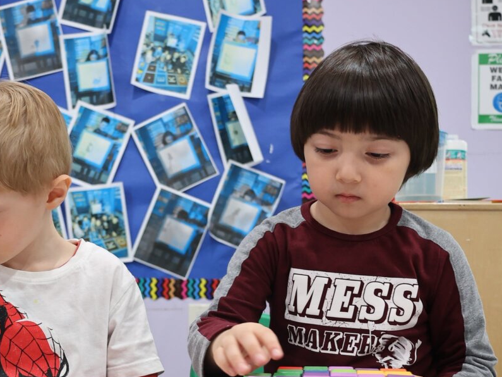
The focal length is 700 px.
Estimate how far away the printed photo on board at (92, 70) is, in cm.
259.6
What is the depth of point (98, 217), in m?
2.62
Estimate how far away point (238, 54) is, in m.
2.56
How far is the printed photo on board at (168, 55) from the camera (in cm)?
258.0
